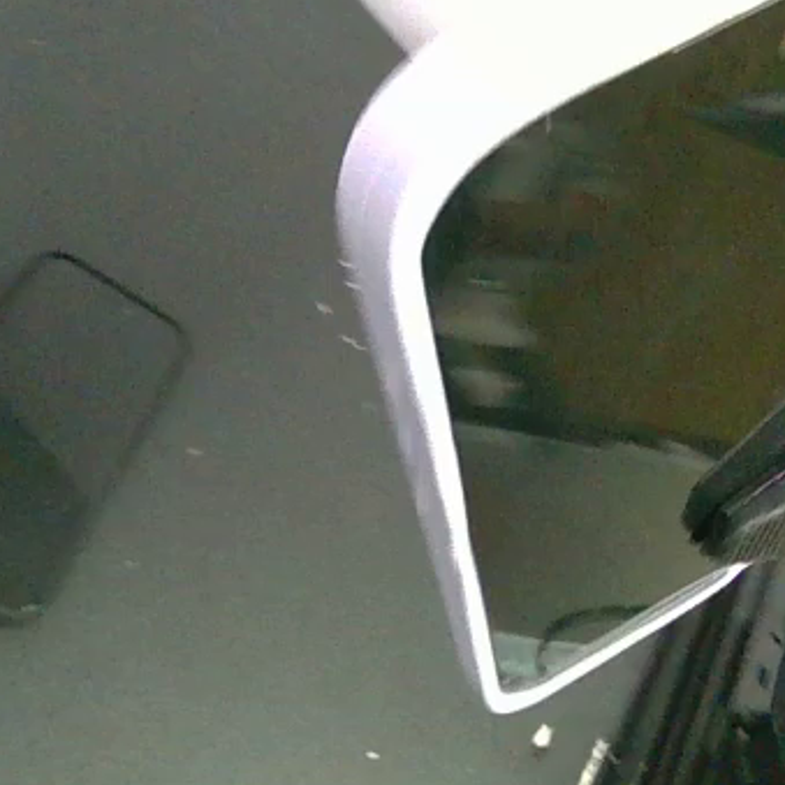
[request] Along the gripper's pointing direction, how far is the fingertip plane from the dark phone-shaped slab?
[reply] Approximately 21.8 cm.
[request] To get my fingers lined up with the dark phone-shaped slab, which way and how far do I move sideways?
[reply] Left: 13.5 cm.
